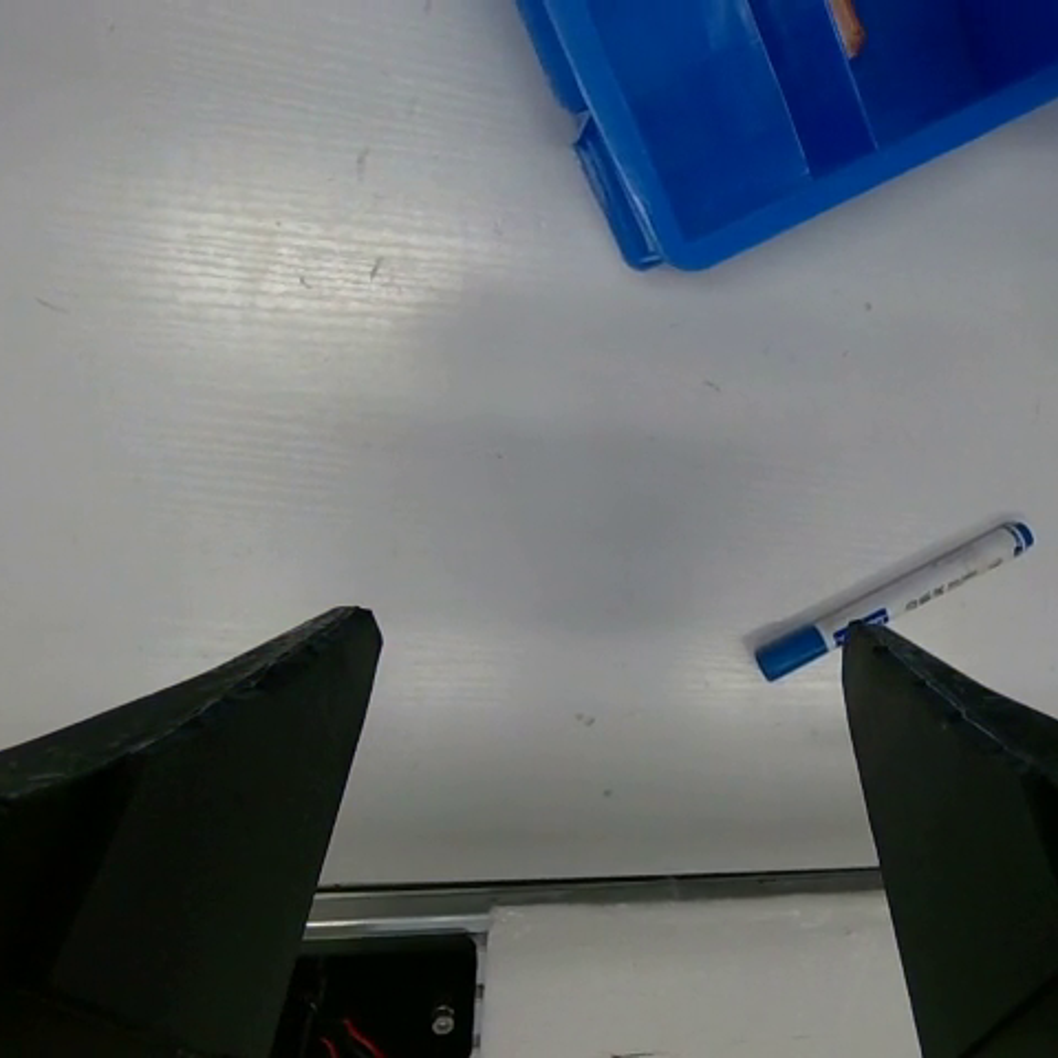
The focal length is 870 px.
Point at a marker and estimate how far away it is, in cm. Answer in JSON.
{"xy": [944, 574], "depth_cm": 40.5}
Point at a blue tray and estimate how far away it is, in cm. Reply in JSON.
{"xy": [735, 122], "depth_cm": 34.3}
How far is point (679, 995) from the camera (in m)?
0.442
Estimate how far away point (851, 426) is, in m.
0.390
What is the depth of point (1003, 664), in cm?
43.8
